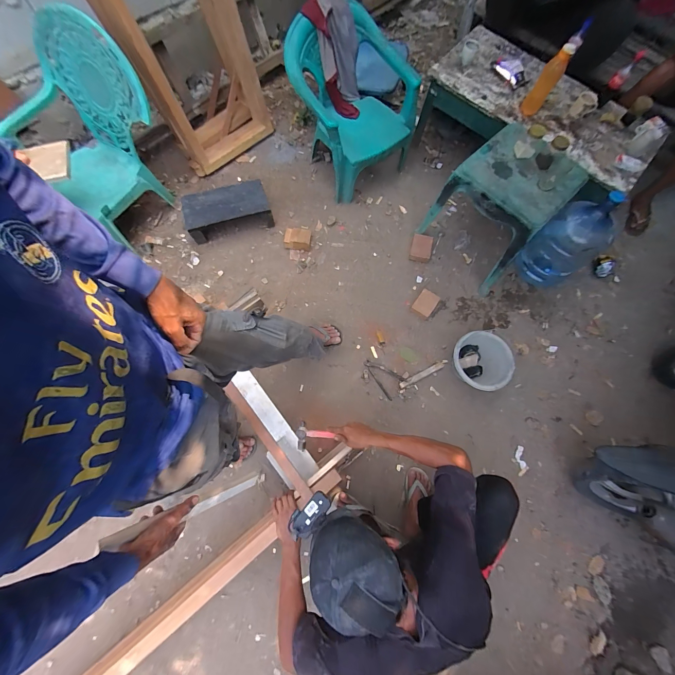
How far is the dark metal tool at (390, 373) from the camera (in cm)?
137.5
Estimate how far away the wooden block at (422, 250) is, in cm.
152.1
